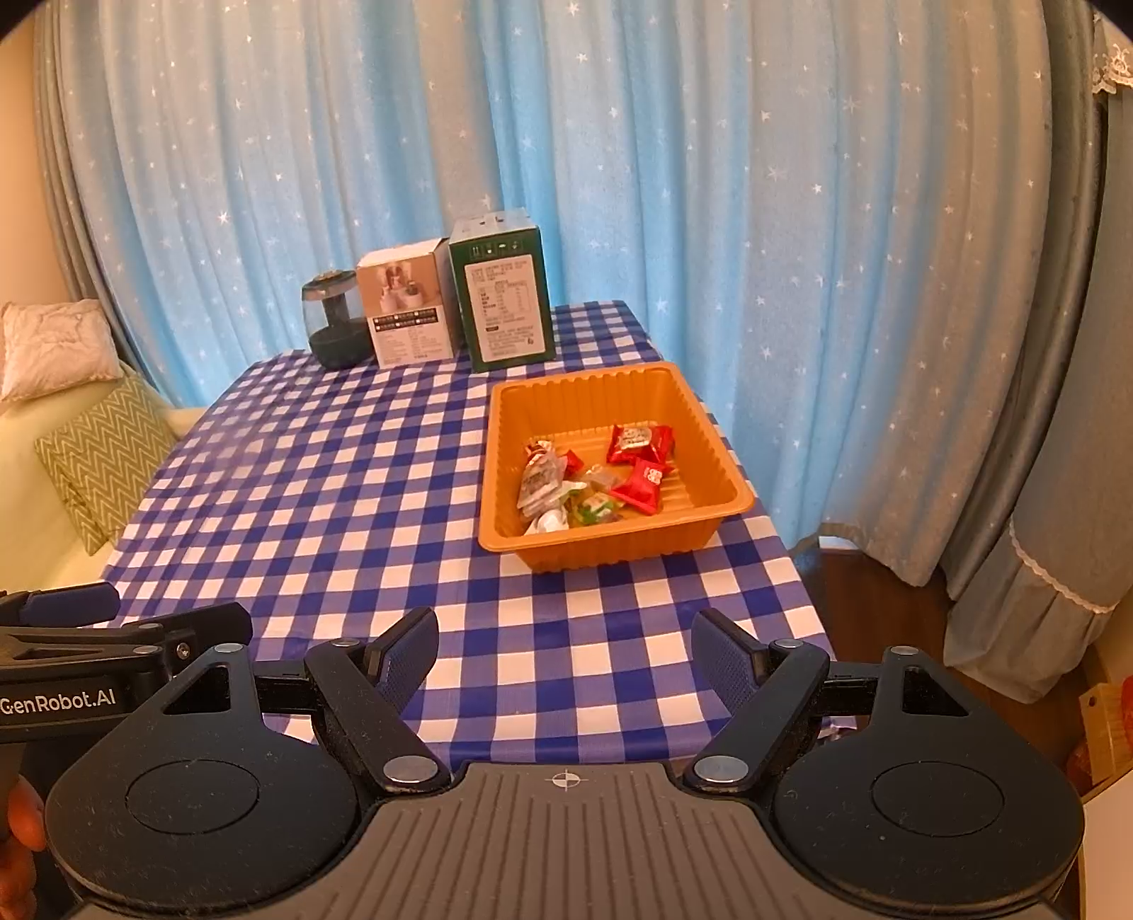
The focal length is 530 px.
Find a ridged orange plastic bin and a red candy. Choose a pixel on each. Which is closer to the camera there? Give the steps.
Ridged orange plastic bin: pixel (576, 410), depth ≈ 60.2 cm
Red candy: pixel (639, 490), depth ≈ 48.9 cm
Depths: 48.9 < 60.2
Closer: red candy
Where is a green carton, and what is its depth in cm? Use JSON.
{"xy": [493, 250], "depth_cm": 65.7}
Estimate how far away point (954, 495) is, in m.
1.021
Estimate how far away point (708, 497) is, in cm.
45.7
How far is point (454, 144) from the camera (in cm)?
77.6
